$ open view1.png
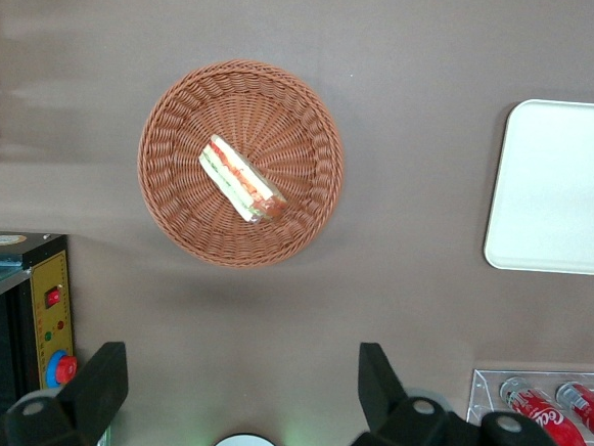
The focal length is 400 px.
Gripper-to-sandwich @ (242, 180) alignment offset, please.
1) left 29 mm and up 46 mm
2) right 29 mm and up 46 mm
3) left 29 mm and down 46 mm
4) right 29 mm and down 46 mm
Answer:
1) left 29 mm and up 46 mm
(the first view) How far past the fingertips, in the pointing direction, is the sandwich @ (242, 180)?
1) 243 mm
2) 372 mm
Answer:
2) 372 mm
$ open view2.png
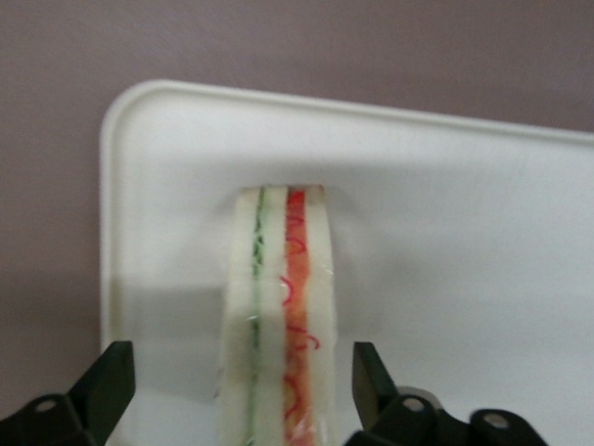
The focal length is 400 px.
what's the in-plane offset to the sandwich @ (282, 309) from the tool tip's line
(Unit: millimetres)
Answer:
right 16 mm and up 8 mm
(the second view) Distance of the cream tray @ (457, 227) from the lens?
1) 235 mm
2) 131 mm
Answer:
1) 235 mm
